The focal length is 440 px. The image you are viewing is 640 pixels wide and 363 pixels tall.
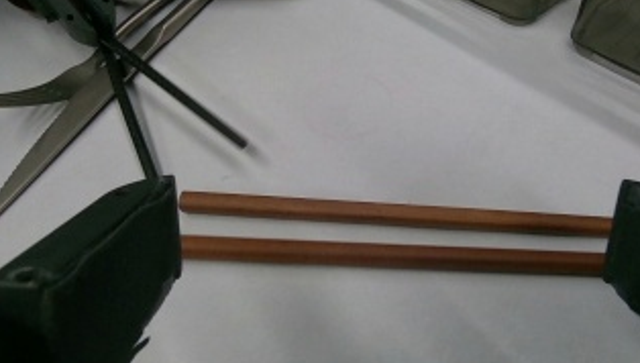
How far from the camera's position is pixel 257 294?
0.148 metres

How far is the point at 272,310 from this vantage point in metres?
0.143

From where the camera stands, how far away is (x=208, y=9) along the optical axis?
0.256 meters

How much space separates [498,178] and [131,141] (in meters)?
0.154

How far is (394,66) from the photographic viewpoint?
20.2 centimetres

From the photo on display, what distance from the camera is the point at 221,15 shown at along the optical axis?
25.0 centimetres

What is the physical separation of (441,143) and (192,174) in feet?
0.329

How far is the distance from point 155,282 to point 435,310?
0.287ft

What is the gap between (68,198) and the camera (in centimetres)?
18.5

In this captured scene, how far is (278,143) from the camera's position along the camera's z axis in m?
0.185

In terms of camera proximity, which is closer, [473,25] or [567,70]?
[567,70]

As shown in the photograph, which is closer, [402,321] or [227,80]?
[402,321]

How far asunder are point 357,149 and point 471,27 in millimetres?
93

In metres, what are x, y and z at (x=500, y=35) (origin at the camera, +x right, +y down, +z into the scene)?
(0.087, -0.070, 0.204)

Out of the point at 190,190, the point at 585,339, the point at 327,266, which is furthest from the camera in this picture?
the point at 190,190

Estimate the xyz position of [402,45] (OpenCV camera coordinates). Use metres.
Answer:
(0.040, -0.066, 0.210)

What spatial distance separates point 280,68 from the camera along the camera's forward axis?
0.214 m

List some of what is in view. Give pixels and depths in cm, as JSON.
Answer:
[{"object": "brown chopsticks", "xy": [392, 253], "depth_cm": 14.6}]
